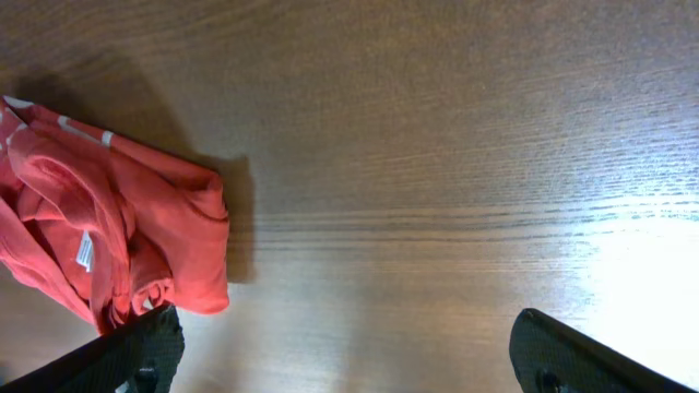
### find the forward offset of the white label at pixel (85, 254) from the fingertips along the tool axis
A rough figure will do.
Around 7in forward.

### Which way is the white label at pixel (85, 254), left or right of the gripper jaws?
Left, I think.

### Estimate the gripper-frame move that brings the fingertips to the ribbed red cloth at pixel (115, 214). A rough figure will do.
You'd move 7in left, 2in down and 6in forward.

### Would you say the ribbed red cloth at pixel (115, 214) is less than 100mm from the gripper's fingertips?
No

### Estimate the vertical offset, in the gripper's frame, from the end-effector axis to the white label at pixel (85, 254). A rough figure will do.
Move the gripper 4in down.

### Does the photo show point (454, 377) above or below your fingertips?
Point (454, 377) appears below the fingertips in the photo.

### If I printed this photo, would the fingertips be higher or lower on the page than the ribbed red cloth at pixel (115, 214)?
The fingertips are lower in the photo.

